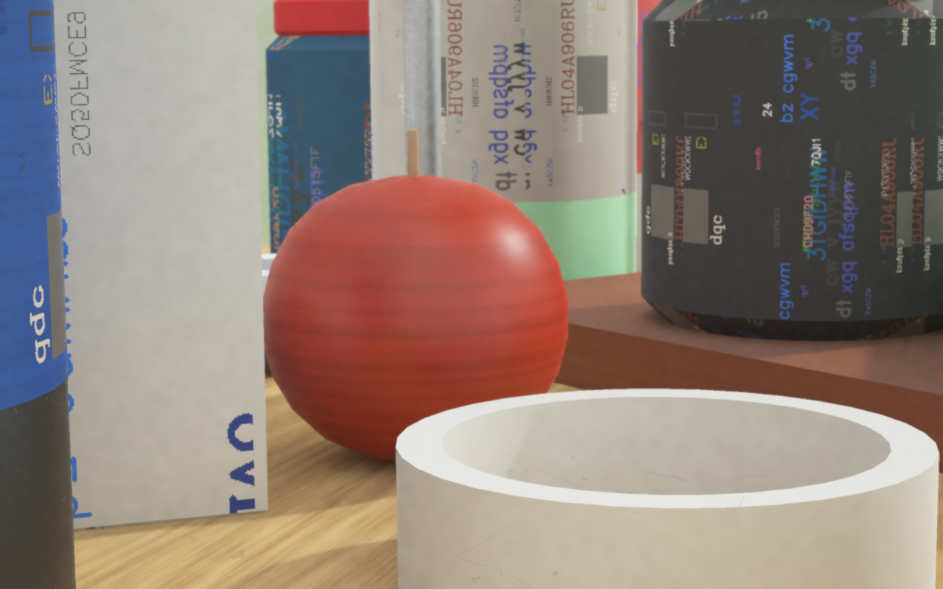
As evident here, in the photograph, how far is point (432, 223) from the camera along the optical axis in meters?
0.39

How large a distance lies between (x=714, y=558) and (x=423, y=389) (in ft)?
0.38

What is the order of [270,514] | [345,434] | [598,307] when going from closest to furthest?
[270,514], [345,434], [598,307]

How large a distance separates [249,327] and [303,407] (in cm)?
4.2

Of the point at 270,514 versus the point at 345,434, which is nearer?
the point at 270,514

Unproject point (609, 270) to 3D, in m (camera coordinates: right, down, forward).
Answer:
(0.044, -0.008, 0.600)

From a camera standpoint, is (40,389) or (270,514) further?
(270,514)

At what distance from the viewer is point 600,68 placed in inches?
23.15

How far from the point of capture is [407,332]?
1.241ft

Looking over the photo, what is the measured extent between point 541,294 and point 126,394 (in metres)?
0.09

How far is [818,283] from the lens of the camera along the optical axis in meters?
0.45

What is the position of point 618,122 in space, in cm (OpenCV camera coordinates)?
(4.7, -5.5, 59.7)

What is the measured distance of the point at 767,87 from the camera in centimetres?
44.9

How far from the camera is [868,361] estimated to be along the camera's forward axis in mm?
433

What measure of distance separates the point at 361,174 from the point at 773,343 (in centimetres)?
27.4

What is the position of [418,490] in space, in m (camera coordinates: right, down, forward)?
(-0.008, 0.032, 0.300)

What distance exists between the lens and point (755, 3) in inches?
17.78

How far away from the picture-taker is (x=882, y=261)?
1.485ft

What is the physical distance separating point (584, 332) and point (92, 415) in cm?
16.9

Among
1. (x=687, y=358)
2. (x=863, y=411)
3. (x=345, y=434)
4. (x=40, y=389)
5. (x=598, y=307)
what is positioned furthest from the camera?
(x=598, y=307)

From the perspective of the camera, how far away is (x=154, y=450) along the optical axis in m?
0.36

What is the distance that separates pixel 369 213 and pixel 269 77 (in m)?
0.35
